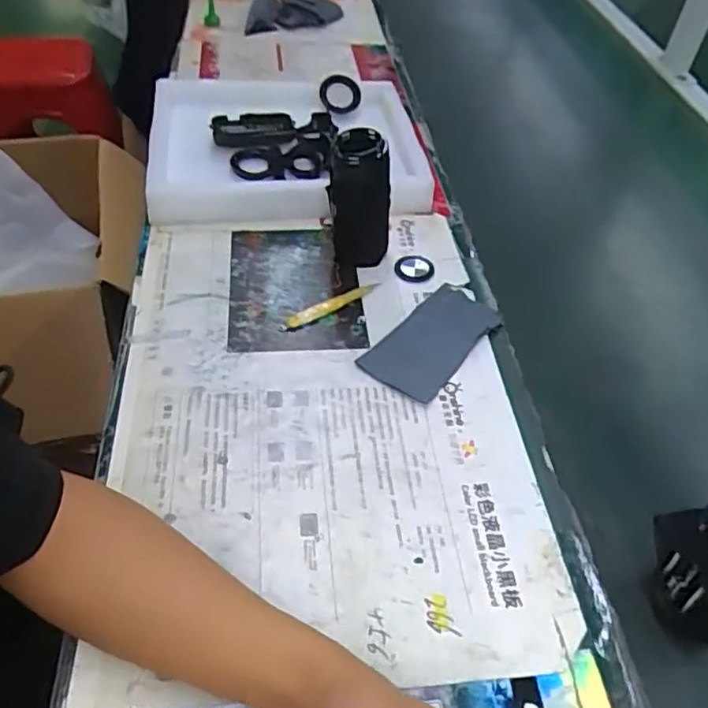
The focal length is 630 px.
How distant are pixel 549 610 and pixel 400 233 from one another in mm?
479

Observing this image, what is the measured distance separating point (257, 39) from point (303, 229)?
1.979 ft

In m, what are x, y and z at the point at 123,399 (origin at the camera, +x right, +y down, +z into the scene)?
(-0.215, 0.042, 0.587)

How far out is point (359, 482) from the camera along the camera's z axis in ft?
1.788

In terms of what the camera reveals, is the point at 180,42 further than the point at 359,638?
Yes

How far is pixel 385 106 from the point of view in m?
0.956

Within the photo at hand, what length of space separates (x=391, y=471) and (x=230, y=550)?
0.499ft

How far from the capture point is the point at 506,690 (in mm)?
439

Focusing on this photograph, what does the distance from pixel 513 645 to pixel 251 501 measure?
0.231 meters

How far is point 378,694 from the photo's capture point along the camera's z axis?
0.362 m

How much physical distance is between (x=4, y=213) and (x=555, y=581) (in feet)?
3.242

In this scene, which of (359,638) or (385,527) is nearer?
(359,638)

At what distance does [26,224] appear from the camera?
1.043 metres

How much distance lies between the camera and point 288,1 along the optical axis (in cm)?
121.8

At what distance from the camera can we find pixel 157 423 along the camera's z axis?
0.577m

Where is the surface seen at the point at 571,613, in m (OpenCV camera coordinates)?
(0.165, 0.197, 0.477)

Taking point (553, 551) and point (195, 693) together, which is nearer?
point (195, 693)

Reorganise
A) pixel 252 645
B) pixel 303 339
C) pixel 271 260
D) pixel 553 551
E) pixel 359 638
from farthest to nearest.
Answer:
pixel 271 260
pixel 303 339
pixel 553 551
pixel 359 638
pixel 252 645

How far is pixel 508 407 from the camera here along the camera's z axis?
0.612 meters

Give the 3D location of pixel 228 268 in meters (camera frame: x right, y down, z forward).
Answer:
(-0.145, -0.099, 0.726)

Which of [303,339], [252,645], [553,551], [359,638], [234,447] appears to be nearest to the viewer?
[252,645]

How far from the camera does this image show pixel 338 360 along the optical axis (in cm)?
64.2

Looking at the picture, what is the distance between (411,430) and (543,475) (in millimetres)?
123
